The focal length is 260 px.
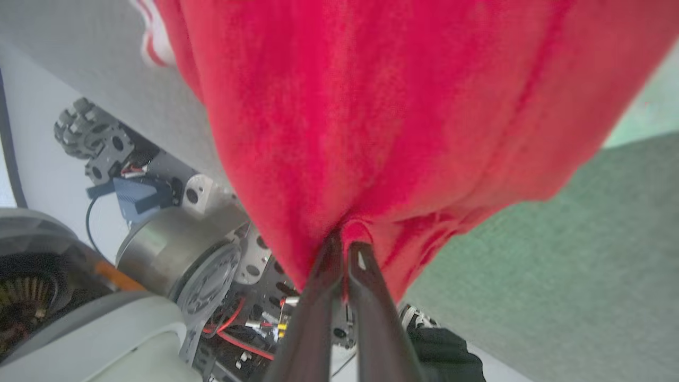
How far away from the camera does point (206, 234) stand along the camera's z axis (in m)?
0.314

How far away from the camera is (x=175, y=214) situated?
0.324 meters

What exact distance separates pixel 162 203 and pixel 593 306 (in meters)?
0.481

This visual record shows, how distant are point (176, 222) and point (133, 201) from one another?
151 mm

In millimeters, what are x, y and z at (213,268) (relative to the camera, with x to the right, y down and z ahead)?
(-149, 94, 316)

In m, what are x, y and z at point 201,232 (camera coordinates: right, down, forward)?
(-0.161, 0.050, 0.313)

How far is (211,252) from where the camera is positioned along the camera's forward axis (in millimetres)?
308

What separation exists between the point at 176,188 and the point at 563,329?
462 millimetres

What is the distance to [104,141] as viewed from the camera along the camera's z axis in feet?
1.322

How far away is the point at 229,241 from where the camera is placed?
0.335 metres

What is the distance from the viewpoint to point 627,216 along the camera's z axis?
3.06 inches

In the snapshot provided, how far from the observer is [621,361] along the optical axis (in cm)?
10.0

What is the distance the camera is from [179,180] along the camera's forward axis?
0.398 metres

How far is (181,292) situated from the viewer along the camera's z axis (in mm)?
286

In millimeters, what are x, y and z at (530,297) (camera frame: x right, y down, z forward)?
(81, 44, 108)
